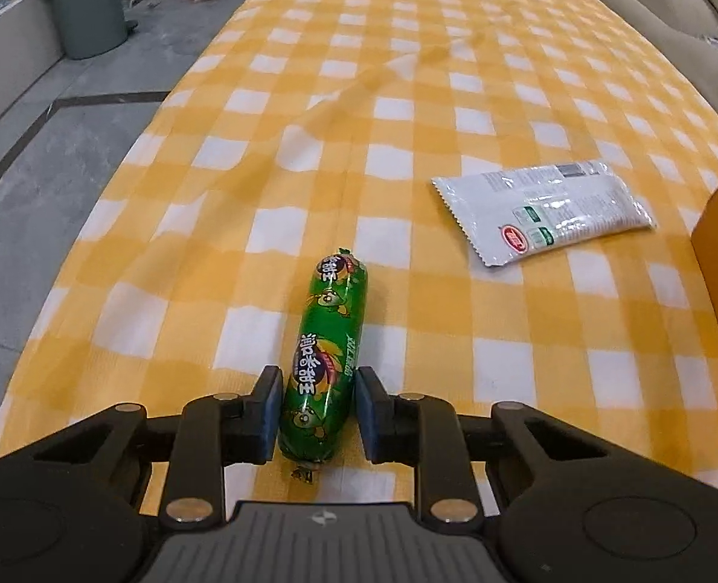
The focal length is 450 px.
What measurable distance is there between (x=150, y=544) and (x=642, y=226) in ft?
0.932

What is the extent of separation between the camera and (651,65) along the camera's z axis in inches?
17.09

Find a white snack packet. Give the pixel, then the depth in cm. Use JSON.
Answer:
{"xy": [544, 210], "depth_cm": 22.4}

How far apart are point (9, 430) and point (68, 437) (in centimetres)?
10.5

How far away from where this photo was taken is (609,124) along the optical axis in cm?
31.1

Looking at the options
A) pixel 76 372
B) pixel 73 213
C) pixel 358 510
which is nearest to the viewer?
pixel 358 510

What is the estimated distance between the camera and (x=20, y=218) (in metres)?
0.729

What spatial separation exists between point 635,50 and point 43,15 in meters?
1.631

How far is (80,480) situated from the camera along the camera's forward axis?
59 mm

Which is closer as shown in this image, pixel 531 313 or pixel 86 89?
pixel 531 313

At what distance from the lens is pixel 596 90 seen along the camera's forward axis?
348 mm

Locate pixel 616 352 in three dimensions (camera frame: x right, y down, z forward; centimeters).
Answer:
(12.2, 3.0, 18.6)

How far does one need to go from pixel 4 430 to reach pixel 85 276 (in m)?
0.083

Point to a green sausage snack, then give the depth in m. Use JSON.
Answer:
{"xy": [326, 361], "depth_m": 0.146}

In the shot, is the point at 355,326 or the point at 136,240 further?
the point at 136,240

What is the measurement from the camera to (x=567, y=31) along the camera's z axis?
0.450 m

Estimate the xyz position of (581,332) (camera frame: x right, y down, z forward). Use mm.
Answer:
(104, 20, 191)

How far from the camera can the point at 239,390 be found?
164mm

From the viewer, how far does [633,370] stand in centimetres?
18.1

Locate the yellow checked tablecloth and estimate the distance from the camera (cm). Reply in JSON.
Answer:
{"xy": [381, 67], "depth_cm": 30.5}
